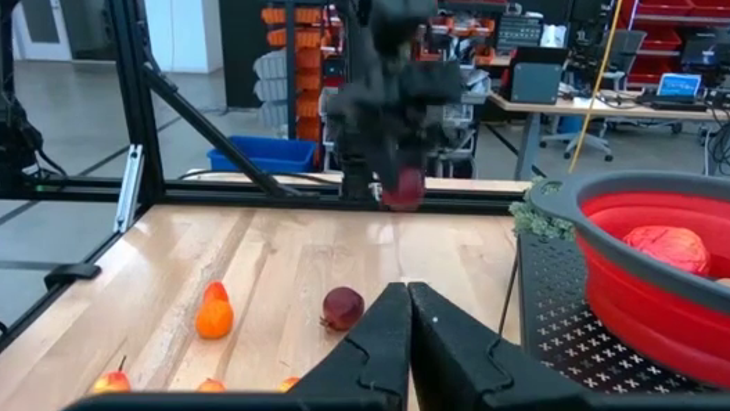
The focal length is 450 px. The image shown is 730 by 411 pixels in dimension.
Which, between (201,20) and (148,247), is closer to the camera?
(148,247)

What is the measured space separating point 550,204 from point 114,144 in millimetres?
3795

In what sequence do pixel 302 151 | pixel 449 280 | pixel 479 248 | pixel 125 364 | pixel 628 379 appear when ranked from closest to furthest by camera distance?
pixel 628 379 < pixel 125 364 < pixel 449 280 < pixel 479 248 < pixel 302 151

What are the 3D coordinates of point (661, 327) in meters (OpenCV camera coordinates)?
(0.171, 0.070, 0.251)

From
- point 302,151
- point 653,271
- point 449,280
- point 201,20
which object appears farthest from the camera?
point 201,20

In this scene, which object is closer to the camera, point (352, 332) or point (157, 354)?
point (352, 332)

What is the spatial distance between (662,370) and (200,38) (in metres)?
5.806

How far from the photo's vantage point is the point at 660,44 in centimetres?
470.2

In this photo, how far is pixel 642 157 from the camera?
385.8 centimetres

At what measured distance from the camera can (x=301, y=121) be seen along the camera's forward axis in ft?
10.014

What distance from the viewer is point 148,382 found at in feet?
1.365

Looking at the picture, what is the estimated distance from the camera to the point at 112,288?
549 millimetres

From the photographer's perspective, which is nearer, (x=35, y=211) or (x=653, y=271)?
(x=653, y=271)

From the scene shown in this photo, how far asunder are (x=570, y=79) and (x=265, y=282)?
2.692 metres

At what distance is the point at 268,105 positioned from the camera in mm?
3000

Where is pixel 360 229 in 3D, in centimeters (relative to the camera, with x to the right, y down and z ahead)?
(-0.7, 4.0, 73.4)

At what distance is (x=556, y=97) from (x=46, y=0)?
19.978 feet

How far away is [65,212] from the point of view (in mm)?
2666

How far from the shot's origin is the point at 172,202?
0.788 meters

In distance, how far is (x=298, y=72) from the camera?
2.942 m

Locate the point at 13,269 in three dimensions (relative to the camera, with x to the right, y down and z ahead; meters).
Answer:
(-1.681, 0.305, 2.072)

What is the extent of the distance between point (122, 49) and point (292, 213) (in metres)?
0.370

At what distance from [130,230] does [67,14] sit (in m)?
6.351
